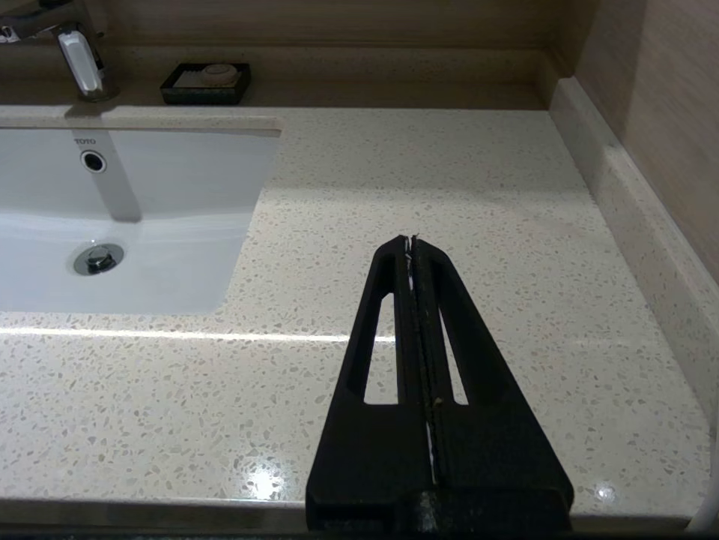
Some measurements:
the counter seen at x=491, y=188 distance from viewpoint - 42.3 cm
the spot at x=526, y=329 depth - 31.4 cm
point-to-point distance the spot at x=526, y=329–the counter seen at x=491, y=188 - 15.5 cm
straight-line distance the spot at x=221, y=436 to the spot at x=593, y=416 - 20.8 cm
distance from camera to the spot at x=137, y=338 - 30.8 cm
